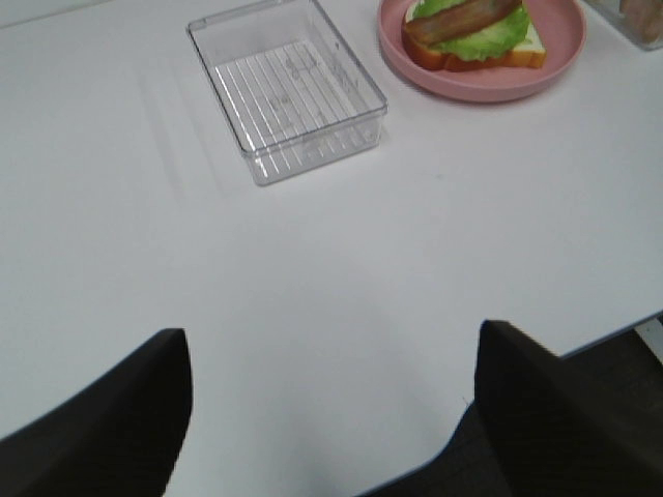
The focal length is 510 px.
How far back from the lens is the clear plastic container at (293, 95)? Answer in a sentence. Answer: The camera sees the clear plastic container at (293, 95) at a depth of 51.7 centimetres.
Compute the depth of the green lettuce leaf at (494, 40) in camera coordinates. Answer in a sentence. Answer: The image puts the green lettuce leaf at (494, 40) at a depth of 51.0 centimetres.
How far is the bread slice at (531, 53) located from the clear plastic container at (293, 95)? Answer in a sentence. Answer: The distance from the bread slice at (531, 53) to the clear plastic container at (293, 95) is 23.9 centimetres.
